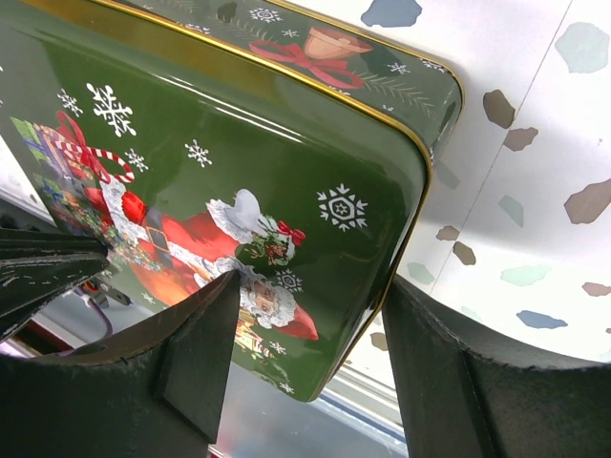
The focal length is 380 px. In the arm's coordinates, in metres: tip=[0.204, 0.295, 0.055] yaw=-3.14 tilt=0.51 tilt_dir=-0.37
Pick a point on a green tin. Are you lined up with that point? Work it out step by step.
Green tin: at (215, 137)
Where the gripper would land: (309, 279)
Gap right in the picture ≈ -0.017 m
Gap up in the picture ≈ 0.066 m
Picture right, in the arm's axes = (cos(yaw), sin(yaw)) = (cos(-3.14), sin(-3.14)) = (-1.000, -0.002)
Picture up, in the arm's axes = (-sin(yaw), cos(yaw)) = (0.002, -1.000)
Move = gap right × picture right + gap up × picture up = -0.017 × (-1.000, -0.002) + 0.066 × (0.002, -1.000) = (0.017, -0.066) m
Target = tip + move = (0.204, 0.295) + (0.017, -0.066) = (0.221, 0.229) m
Length of the move = √(0.017² + (-0.066)²) = 0.068 m
Lined up (within 0.02 m)? 0.068 ≥ 0.02, so no
